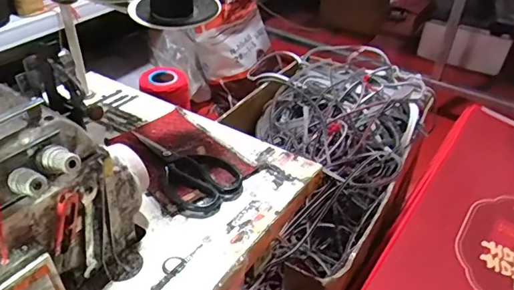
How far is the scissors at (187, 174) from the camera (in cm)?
65.2
